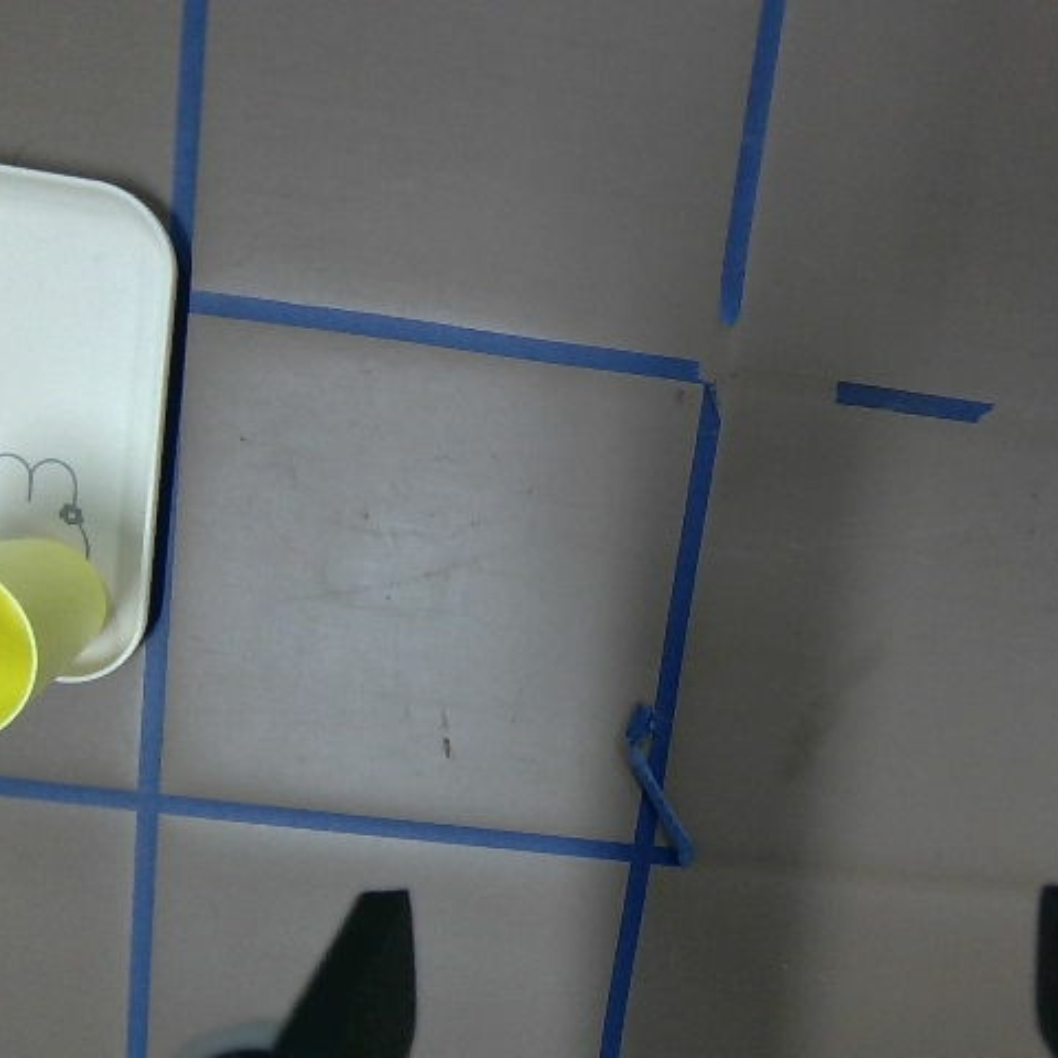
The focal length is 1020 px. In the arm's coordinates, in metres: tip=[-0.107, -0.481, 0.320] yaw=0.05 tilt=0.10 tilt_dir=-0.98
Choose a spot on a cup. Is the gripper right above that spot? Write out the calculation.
Cup: pixel (20, 600)
Spot straight below the gripper: (641, 524)
Offset right in the image ≈ -0.241 m
Offset up in the image ≈ -0.009 m
Image right, in the arm's axes = (cos(yaw), sin(yaw)) = (cos(0.05), sin(0.05)) = (0.999, 0.050)
Image up, in the arm's axes = (-sin(yaw), cos(yaw)) = (-0.050, 0.999)
Move = offset right · image right + offset up · image up = -0.241 · (0.999, 0.050) + (-0.009) · (-0.050, 0.999) = (-0.240, -0.021) m
New position = tip + move = (-0.107, -0.481) + (-0.240, -0.021) = (-0.347, -0.502) m
Distance to move = √((-0.240)² + (-0.021)²) = 0.241 m
Lined up (within 0.02 m)? 0.241 ≥ 0.02, so no
